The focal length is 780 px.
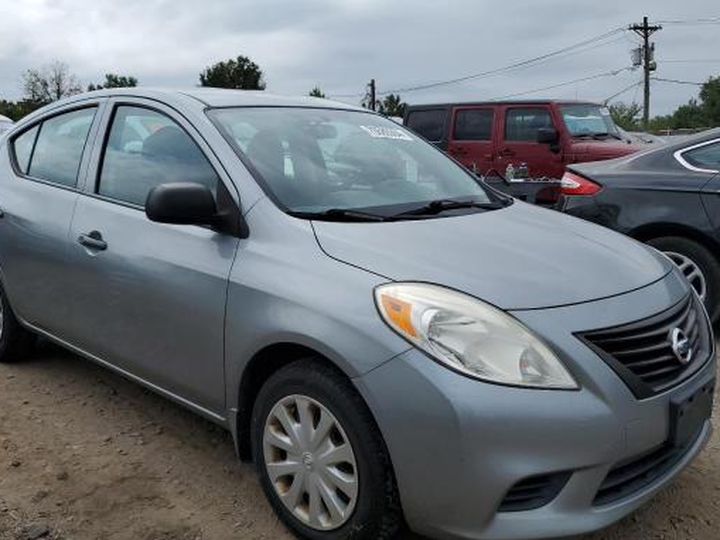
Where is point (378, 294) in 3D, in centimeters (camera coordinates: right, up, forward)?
(6, -8, 243)

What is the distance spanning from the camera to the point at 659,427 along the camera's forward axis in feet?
7.93

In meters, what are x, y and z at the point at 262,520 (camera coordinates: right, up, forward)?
(-0.37, -0.94, 2.90)

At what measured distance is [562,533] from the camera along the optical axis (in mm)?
2275

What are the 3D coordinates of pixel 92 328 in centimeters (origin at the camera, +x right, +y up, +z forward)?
(-123, -27, 356)

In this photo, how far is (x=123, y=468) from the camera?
3.32 meters

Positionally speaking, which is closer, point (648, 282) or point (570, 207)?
point (648, 282)

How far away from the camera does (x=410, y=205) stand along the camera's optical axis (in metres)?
3.17

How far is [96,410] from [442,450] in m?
2.34

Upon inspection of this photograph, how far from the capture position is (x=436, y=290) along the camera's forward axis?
242cm

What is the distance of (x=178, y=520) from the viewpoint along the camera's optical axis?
2900mm

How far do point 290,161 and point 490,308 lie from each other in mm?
1170

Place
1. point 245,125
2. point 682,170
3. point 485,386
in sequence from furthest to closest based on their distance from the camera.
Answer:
point 682,170 → point 245,125 → point 485,386

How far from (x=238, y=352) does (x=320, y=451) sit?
484 mm

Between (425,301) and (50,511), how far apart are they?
1.72 meters

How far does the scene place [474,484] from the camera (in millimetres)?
2228

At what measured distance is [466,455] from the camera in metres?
2.21

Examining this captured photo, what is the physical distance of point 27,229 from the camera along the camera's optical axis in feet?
13.0

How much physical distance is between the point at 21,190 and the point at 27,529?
79.8 inches

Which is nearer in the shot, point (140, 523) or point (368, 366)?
point (368, 366)

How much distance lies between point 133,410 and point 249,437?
1.25 meters

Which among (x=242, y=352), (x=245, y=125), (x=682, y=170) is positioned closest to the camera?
(x=242, y=352)
